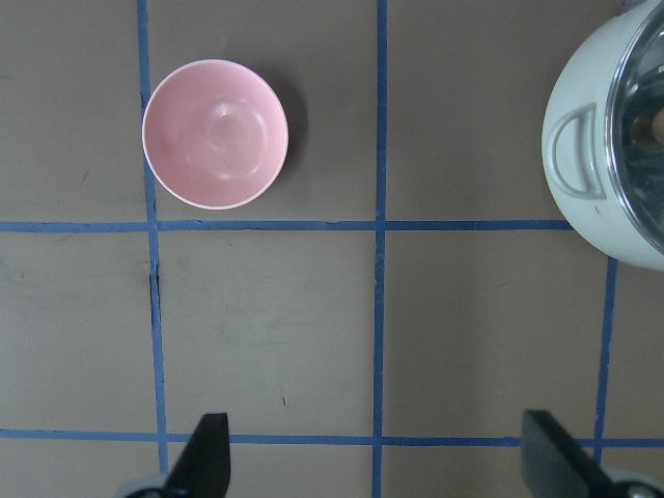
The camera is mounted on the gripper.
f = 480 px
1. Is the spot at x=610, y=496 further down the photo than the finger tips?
Yes
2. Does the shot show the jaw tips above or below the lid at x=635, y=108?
Below
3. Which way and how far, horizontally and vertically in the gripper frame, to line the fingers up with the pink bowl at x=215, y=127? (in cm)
Left 13.3 cm, up 14.7 cm
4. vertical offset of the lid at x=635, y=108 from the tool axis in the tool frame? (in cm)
Up 15.5 cm
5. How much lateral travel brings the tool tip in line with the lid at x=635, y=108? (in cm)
Right 25.5 cm
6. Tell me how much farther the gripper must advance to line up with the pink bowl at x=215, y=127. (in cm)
~33.8 cm
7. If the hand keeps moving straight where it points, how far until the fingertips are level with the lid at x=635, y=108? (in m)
~0.281 m
